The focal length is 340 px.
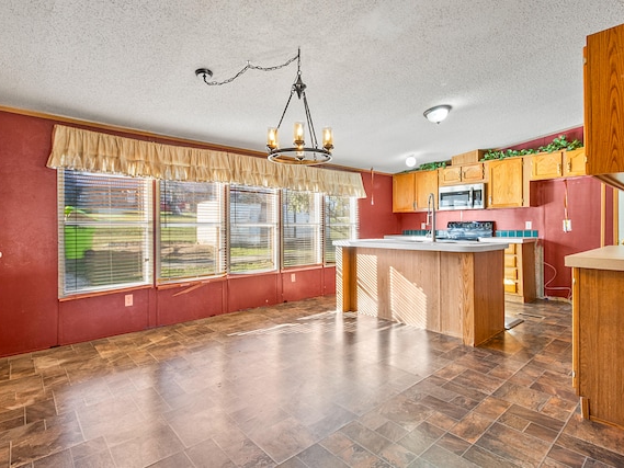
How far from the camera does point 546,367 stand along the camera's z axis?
278 centimetres

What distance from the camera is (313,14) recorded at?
6.52 ft

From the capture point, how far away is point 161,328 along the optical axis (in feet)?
12.8

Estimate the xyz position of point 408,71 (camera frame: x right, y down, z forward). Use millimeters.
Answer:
(787, -1331, 2801)

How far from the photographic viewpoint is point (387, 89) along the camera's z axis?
123 inches

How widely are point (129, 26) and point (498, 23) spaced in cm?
231

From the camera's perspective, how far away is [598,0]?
2.07 meters

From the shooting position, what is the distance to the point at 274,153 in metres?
2.50

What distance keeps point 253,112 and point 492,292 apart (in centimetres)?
309

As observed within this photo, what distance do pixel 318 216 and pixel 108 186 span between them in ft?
10.8

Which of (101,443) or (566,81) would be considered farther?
(566,81)

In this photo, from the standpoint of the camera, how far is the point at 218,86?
2.83 metres

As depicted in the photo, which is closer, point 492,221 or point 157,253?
point 157,253

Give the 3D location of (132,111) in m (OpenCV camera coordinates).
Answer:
(-1.78, -1.21, 3.27)

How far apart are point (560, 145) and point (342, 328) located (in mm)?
4057

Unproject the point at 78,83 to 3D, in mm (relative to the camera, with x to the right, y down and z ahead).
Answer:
(-1889, -1213, 2665)

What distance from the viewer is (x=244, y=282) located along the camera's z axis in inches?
188

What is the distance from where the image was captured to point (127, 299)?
375cm

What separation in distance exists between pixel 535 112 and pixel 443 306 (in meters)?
2.58

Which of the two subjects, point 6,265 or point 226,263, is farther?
point 226,263

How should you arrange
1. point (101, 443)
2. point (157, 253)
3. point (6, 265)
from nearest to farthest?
1. point (101, 443)
2. point (6, 265)
3. point (157, 253)

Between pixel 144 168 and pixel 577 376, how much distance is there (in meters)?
4.20

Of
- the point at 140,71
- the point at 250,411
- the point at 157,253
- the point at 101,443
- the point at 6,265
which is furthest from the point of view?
the point at 157,253
